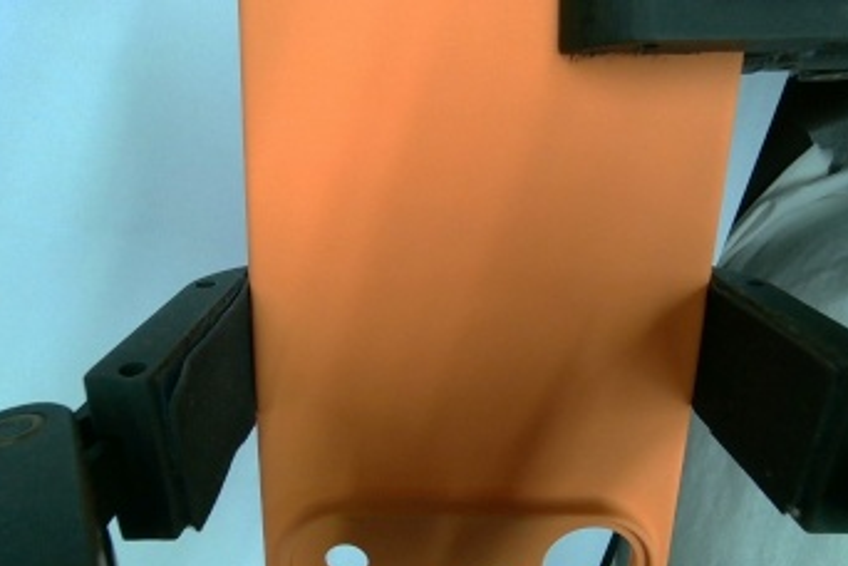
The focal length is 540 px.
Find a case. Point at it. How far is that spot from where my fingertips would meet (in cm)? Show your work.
Where the fingertips would meet: at (486, 307), depth ≈ 11.2 cm
Case: at (472, 249), depth ≈ 8.1 cm
Ahead = object depth - fingertip depth = 8.1 - 11.2 = -3.1 cm
Right of the fingertips ≈ -0.5 cm
Down from the fingertips ≈ -0.9 cm
Total distance = √(ahead² + right² + down²) = √((-3.1)² + (-0.5)² + (-0.9)²) = 3.3 cm
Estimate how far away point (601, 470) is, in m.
0.090
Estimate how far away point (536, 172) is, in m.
0.079
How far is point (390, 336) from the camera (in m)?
0.085
